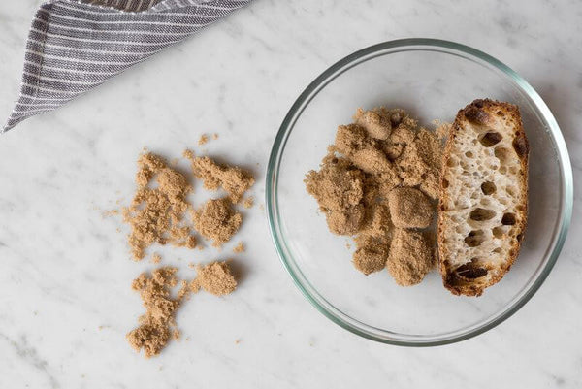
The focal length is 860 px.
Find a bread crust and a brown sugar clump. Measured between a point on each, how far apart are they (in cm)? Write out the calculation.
Bread crust: at (521, 149), depth: about 52.0 cm
Brown sugar clump: at (378, 184), depth: about 53.6 cm
Difference across the image: about 8.8 cm
Depth difference = 53.6 - 52.0 = 1.6 cm
Total distance = sqrt(difference across the image^2 + depth difference^2) = sqrt(8.8^2 + 1.6^2) = 8.9 cm
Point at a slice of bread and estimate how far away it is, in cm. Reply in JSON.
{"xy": [481, 196], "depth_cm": 52.6}
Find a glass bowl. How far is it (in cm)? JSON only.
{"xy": [426, 100], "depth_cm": 54.7}
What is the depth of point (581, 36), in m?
0.551
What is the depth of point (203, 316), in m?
0.578
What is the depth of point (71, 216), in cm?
58.0
